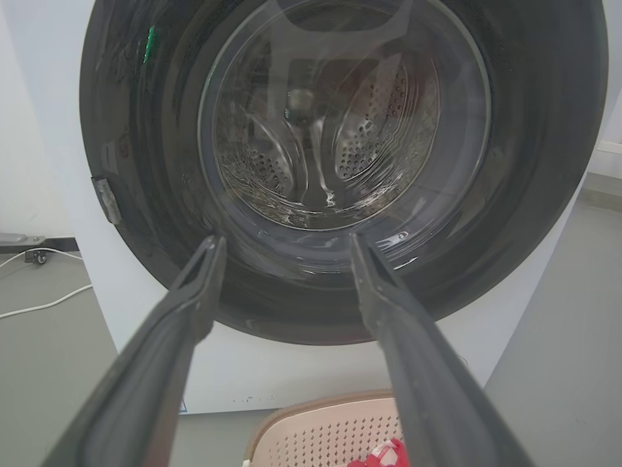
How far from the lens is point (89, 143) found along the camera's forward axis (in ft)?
0.893

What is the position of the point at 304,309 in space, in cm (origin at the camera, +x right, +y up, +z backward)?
(-0.9, -9.6, -40.6)

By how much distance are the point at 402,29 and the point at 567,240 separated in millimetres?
1168

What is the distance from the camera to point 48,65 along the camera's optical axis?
0.851 feet

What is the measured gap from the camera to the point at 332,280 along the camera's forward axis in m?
0.410

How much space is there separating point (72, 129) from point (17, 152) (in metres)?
0.797

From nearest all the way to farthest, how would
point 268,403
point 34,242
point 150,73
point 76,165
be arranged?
1. point 150,73
2. point 76,165
3. point 268,403
4. point 34,242

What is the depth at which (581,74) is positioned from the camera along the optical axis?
28.8 centimetres

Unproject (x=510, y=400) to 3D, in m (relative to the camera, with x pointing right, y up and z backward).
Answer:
(0.382, -0.320, -0.622)

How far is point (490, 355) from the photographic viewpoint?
549 mm

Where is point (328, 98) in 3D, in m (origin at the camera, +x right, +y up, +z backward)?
(0.019, 0.153, -0.359)

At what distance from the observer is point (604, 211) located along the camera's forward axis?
1.333 m

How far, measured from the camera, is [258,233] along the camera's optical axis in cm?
40.1

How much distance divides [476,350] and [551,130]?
36.7cm

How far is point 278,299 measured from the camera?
15.63 inches

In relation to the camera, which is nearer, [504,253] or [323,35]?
[323,35]

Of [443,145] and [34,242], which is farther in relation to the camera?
[34,242]

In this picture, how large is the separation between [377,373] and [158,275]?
1.244 ft

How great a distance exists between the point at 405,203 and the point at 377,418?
317 mm

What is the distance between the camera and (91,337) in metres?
0.710

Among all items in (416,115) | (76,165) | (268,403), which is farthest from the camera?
(268,403)

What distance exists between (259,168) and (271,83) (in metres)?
0.098

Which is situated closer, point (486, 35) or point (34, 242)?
point (486, 35)
